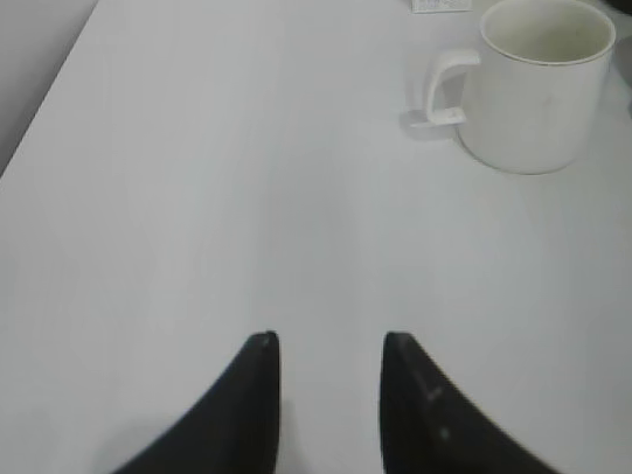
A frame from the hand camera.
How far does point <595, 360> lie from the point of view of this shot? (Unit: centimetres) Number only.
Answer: 30.1
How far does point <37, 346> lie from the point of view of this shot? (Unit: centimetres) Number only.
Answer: 32.8
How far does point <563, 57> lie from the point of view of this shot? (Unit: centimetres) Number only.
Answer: 39.7
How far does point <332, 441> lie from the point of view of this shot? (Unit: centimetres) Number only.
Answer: 28.3
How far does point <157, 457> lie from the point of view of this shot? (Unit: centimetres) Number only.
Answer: 7.5
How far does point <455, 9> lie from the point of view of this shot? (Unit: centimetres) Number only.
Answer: 53.3
